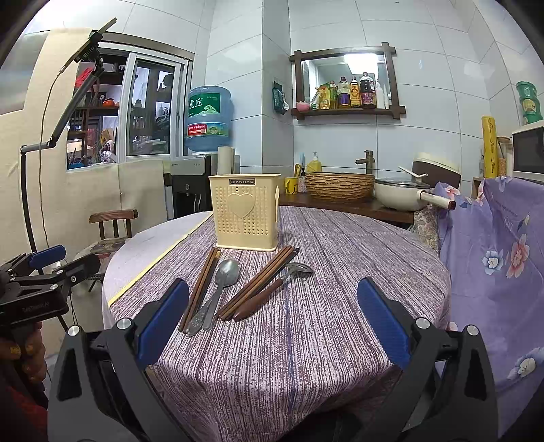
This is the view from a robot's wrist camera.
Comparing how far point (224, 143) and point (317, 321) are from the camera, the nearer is point (317, 321).
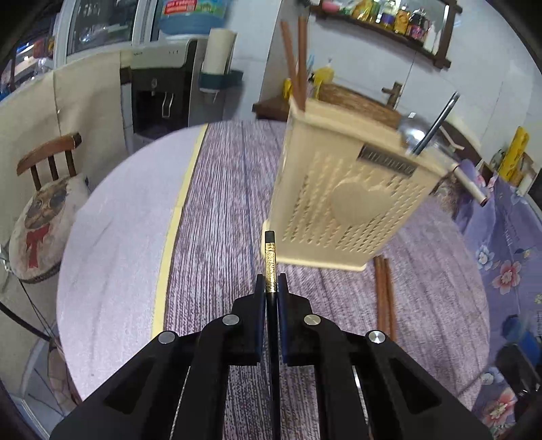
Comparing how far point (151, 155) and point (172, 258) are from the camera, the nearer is point (172, 258).
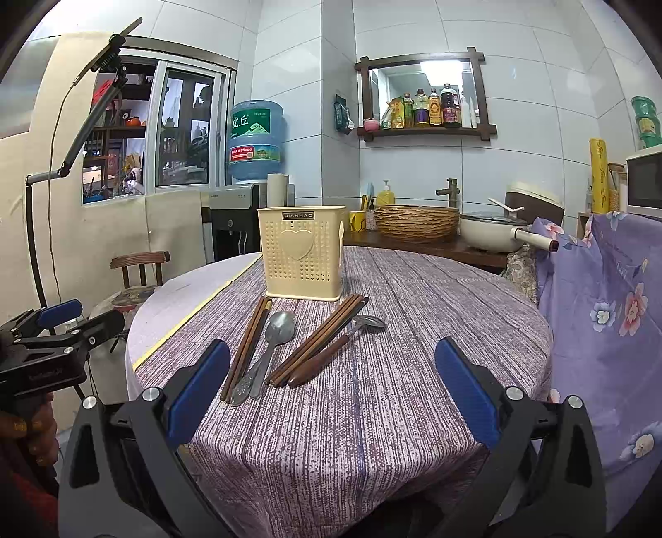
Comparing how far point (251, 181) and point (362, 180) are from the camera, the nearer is point (251, 181).
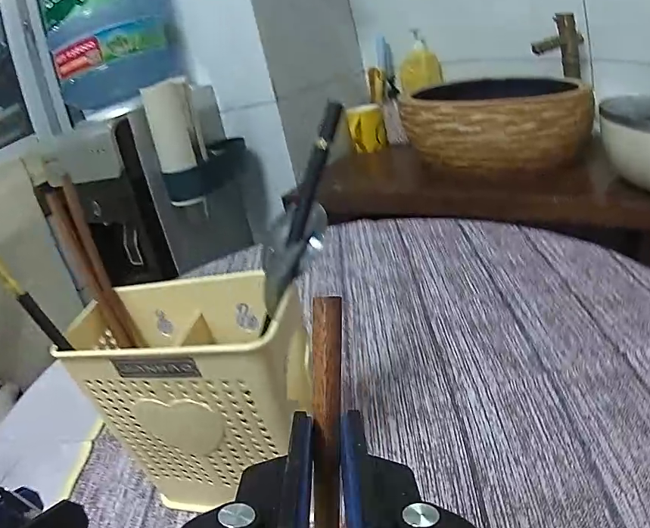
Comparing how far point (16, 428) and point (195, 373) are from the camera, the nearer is point (195, 373).
